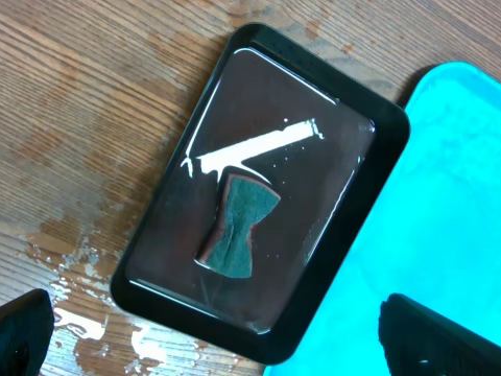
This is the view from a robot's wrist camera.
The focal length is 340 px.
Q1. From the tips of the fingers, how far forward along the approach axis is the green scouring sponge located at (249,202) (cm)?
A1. 20.1

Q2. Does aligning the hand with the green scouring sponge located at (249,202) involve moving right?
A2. Yes.

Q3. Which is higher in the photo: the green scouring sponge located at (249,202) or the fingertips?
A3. The green scouring sponge located at (249,202).

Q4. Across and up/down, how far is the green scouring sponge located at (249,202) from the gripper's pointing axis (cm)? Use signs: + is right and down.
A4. [3.0, 7.4]

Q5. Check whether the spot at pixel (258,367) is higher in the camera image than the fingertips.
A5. No.

